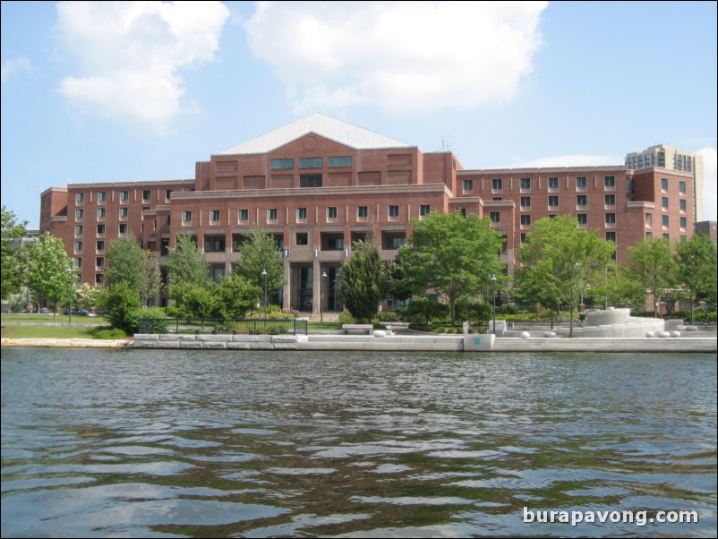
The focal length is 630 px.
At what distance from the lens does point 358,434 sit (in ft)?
39.1

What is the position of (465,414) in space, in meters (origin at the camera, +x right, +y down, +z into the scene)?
(2.49, 3.37, 14.76)

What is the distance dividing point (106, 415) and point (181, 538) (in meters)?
7.40

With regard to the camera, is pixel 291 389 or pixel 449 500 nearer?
pixel 449 500

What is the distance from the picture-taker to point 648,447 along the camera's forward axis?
10031mm

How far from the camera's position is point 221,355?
115ft

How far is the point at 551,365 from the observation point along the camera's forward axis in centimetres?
2841

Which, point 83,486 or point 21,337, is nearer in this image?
point 21,337

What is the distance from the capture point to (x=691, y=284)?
48.5 feet

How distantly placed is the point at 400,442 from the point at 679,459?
14.8 feet

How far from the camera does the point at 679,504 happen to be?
646cm

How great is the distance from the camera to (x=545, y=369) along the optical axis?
26625 millimetres

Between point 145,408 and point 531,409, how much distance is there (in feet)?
29.7

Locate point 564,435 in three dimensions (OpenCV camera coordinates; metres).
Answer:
(3.82, 3.09, 11.78)

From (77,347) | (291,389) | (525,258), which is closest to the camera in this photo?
(291,389)

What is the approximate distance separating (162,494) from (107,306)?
39.2 m

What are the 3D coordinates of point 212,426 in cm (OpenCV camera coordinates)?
(-288, 309, 1248)

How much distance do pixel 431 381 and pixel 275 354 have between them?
16865 millimetres

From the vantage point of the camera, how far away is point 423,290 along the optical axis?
201 ft

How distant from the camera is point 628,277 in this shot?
6644cm

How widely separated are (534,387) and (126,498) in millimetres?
15378

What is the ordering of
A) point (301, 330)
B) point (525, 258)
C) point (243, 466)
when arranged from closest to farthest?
1. point (243, 466)
2. point (301, 330)
3. point (525, 258)

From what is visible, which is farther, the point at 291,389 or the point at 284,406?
the point at 291,389
